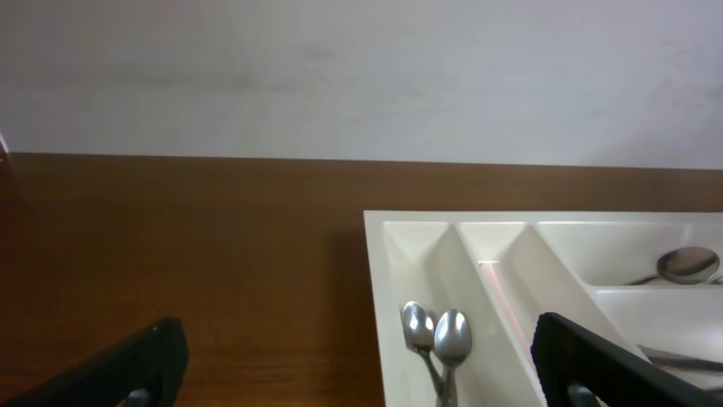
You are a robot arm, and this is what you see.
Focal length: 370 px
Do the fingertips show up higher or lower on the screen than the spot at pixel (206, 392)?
The fingertips are higher in the photo.
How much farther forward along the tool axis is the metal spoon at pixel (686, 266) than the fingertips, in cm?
24.0 cm along the approach axis.
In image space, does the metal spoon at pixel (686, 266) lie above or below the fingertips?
The metal spoon at pixel (686, 266) appears above the fingertips in the frame.
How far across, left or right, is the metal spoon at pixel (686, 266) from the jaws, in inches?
Something like 13.2 in to the right.
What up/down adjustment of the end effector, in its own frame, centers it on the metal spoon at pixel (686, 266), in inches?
Move 5.9 in down.
